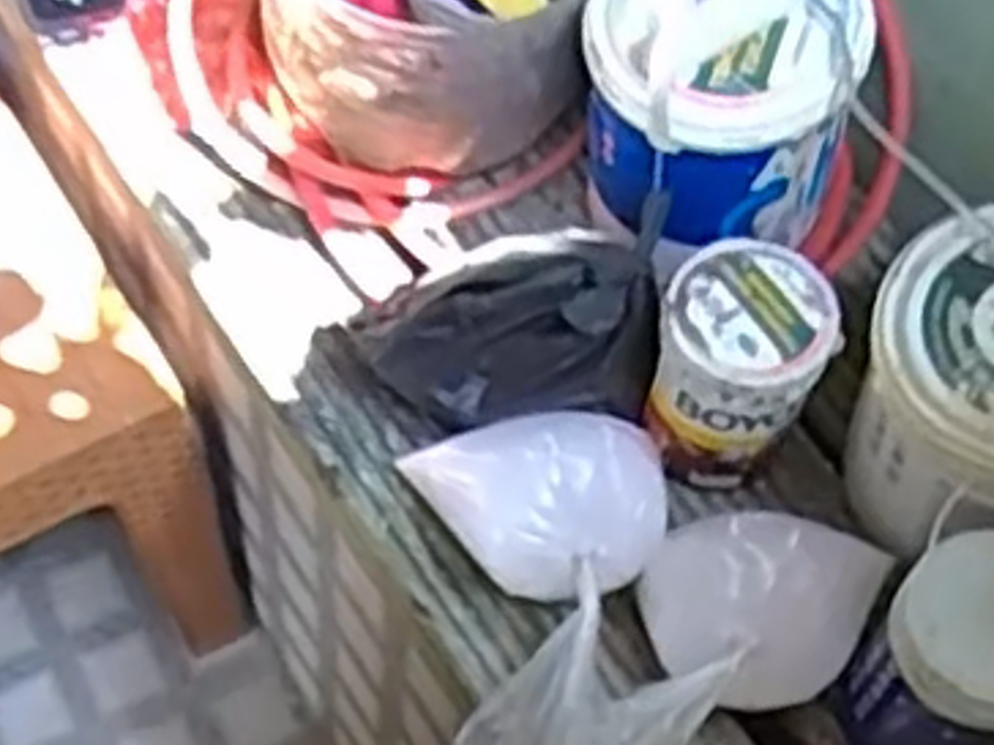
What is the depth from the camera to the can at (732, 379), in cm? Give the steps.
Opposite edges: (734, 240), (734, 486)
True size across the view ≈ 16.5 cm
Size in the image = 486 - 240 = 246 px
Focal length ≈ 1590 px
Distance = focal length · true size / size in the image = 1590 · 16.5 / 246 = 106.6 cm
